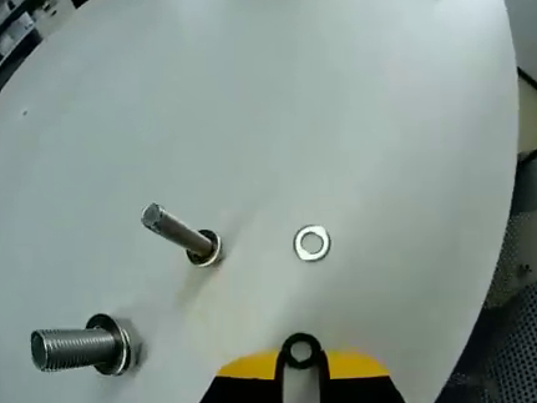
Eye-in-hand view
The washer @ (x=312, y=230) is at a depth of 143 millimeters.
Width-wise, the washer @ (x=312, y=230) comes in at 19 millimeters.
